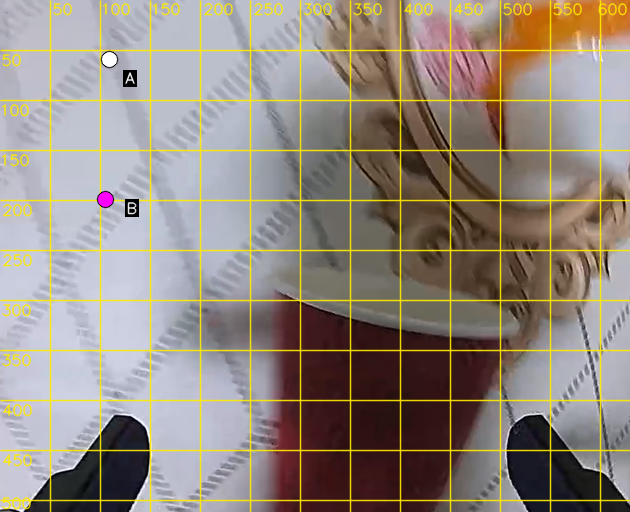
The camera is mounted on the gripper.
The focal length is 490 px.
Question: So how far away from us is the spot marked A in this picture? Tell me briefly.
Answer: The spot marked A sits about 241 mm away.

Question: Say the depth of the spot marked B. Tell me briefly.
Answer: About 242 mm.

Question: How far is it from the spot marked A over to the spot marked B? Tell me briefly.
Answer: Roughly 81 mm.

